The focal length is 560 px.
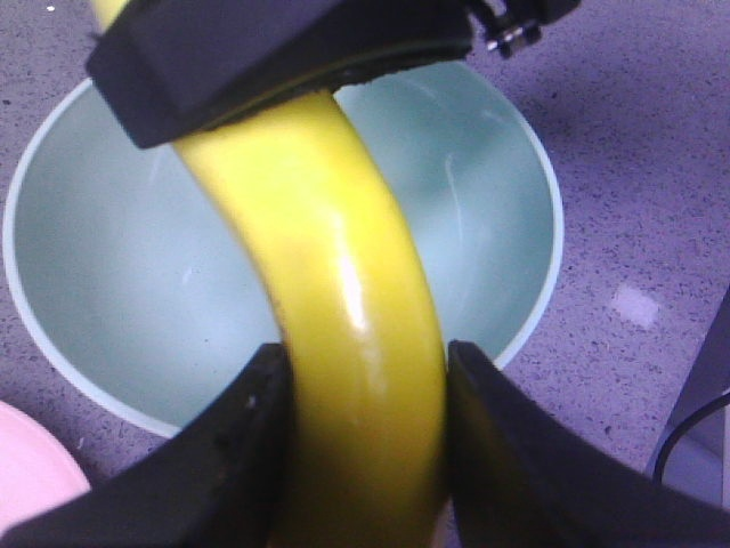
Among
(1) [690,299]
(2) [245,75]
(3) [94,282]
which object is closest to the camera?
(2) [245,75]

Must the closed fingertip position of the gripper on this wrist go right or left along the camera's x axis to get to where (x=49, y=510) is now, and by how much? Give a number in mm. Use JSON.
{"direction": "left", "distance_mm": 32}

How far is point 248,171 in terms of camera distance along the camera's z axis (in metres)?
0.099

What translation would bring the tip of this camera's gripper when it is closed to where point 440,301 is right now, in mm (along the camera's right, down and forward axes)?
(36, -9, 149)

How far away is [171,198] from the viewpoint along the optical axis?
0.892 feet

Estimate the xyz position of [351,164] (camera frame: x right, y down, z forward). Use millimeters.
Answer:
(-3, -16, 103)

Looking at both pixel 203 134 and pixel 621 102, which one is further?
pixel 621 102

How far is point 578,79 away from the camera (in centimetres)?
41.4

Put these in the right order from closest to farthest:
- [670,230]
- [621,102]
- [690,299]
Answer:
[690,299]
[670,230]
[621,102]

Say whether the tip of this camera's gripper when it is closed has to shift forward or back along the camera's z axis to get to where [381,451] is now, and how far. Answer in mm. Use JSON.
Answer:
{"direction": "back", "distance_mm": 20}

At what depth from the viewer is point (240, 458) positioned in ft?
0.235

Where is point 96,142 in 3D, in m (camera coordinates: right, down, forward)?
(-0.112, -0.045, 0.236)

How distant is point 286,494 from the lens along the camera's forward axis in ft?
0.331

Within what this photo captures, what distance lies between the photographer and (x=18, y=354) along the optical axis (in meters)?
0.257

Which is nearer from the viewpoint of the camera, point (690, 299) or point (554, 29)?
point (690, 299)

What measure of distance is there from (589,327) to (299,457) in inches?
9.32

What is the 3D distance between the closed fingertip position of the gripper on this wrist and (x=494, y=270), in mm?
137

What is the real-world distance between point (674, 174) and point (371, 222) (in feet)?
1.112

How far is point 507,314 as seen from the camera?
20.5 centimetres

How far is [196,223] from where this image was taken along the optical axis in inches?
11.03

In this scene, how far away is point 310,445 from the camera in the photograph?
0.100 m

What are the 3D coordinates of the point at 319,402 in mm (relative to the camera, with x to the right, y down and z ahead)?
(-8, 26, 98)

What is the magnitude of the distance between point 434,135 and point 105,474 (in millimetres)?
210

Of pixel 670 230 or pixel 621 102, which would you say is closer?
pixel 670 230

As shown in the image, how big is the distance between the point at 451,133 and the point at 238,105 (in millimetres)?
196

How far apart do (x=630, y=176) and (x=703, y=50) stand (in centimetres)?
16.9

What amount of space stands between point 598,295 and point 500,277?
4.29 inches
